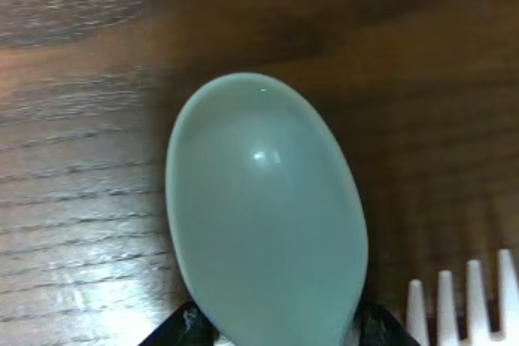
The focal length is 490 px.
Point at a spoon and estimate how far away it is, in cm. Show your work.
Location: (266, 218)
Opposite edges: (181, 277), (366, 240)
Apparent size = √((366 - 181)² + (277 - 240)²) = 189 px
Physical size ≈ 3.3 cm
Depth = focal length · physical size / apparent size = 490 · 3.3 / 189 = 8.6 cm
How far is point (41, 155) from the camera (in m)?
0.089
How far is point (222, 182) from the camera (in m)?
0.080
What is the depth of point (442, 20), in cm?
8.2
